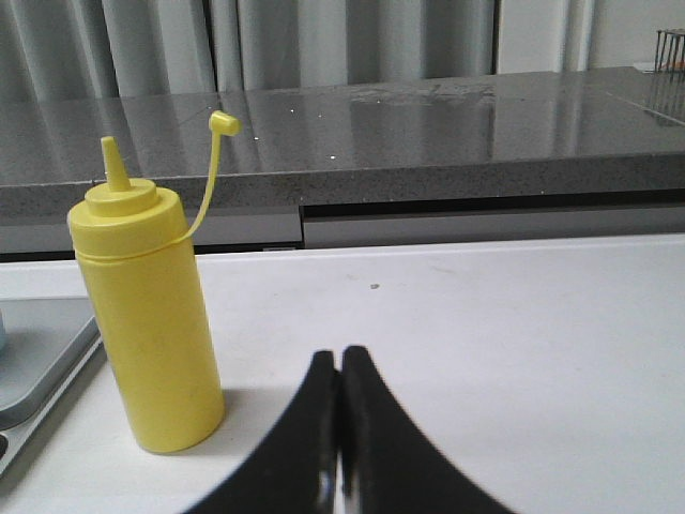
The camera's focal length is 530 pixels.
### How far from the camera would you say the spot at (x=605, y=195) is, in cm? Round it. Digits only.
59

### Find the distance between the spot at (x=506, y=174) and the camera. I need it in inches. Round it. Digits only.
22

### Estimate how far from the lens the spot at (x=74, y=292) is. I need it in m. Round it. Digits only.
0.56

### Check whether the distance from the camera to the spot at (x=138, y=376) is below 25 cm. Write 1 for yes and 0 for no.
0

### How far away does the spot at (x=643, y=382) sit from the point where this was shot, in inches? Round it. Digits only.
15

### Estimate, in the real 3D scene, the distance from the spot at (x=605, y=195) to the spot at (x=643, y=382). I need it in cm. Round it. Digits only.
28

